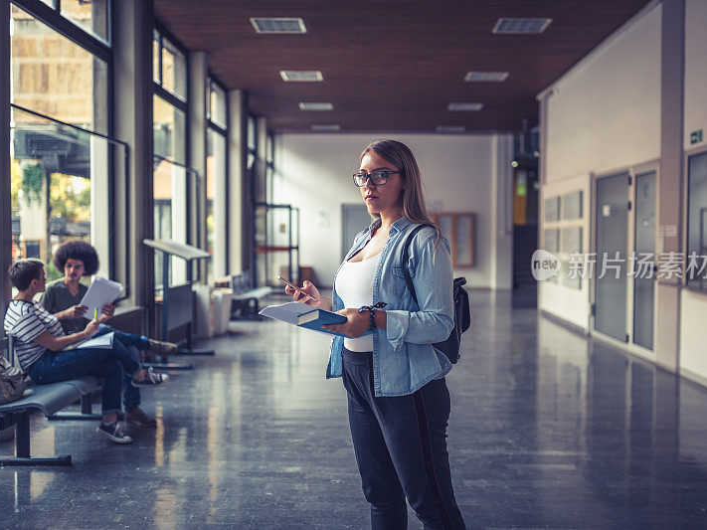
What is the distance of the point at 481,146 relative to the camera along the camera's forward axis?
16.7 metres

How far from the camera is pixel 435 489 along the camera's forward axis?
187cm

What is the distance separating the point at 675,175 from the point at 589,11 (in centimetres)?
214

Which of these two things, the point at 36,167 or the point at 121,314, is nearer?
the point at 36,167

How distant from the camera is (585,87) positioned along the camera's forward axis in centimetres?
915

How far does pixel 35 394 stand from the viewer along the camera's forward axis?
3.64 meters

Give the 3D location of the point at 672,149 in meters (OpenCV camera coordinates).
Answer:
(2.97, -1.07, 6.29)

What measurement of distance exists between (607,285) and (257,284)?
679cm

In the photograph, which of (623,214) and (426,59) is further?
(426,59)

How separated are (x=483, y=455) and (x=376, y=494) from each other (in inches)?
78.5

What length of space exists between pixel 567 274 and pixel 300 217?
332 inches

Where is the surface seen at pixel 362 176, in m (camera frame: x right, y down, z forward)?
(0.03, -0.25, 1.91)

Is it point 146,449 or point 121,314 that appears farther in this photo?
point 121,314

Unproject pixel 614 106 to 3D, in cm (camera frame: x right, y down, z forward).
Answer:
(308, -187, 798)

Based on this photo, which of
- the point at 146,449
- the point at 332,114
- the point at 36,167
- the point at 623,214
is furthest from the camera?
the point at 332,114

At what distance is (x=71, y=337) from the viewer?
390 centimetres

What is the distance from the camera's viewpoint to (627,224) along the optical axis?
298 inches

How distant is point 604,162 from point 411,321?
728 cm

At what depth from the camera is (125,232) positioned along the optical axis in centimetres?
636

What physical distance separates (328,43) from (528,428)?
586 centimetres

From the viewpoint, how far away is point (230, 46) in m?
8.72

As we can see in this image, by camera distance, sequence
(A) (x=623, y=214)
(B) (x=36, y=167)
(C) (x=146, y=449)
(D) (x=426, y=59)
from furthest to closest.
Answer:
1. (D) (x=426, y=59)
2. (A) (x=623, y=214)
3. (B) (x=36, y=167)
4. (C) (x=146, y=449)

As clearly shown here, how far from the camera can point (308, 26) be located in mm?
7871
